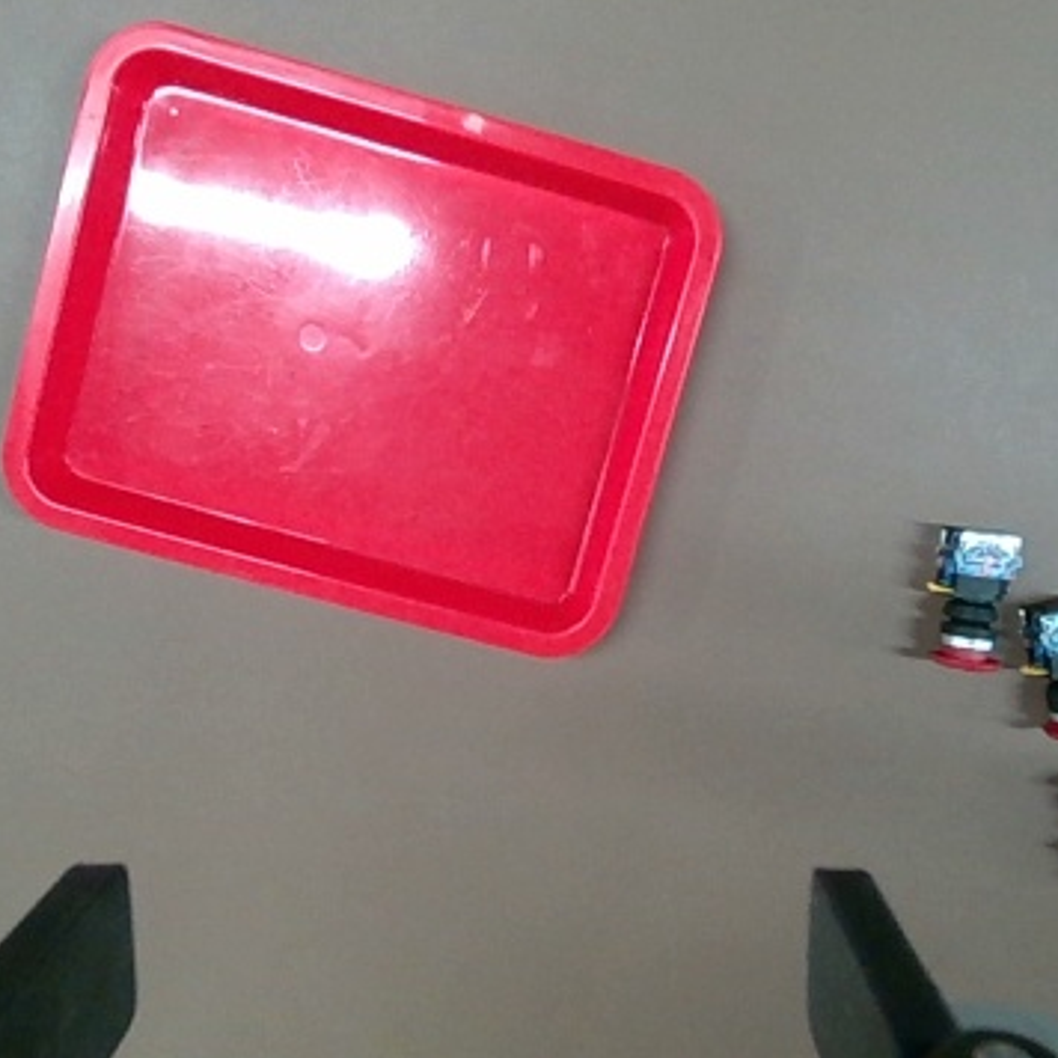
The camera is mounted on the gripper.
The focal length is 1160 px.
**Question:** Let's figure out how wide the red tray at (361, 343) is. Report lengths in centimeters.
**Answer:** Roughly 33.1cm.

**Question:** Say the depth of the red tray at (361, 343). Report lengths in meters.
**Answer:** 0.624m or so.

